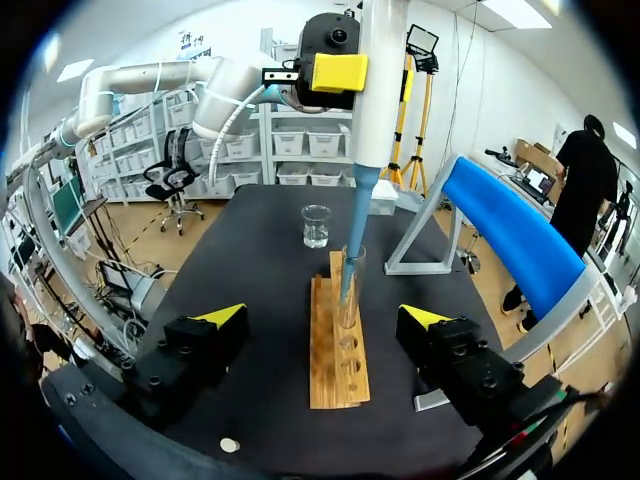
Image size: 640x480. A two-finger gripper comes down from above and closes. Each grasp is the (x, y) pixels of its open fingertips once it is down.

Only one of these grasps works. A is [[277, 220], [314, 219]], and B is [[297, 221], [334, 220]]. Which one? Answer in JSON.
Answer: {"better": "B", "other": "finger_hits_object"}

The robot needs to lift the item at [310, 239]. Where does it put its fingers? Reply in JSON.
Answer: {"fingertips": [[298, 224], [334, 224]]}

